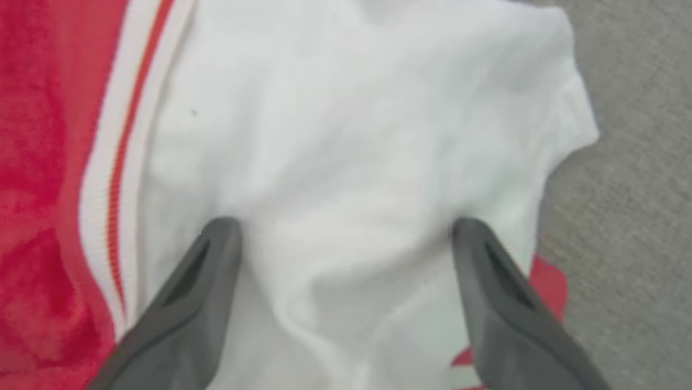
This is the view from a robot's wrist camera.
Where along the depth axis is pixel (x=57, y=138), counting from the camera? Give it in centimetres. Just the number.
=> 12.1
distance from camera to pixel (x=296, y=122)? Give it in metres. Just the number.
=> 0.103
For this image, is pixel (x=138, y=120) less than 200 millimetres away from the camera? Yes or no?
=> yes
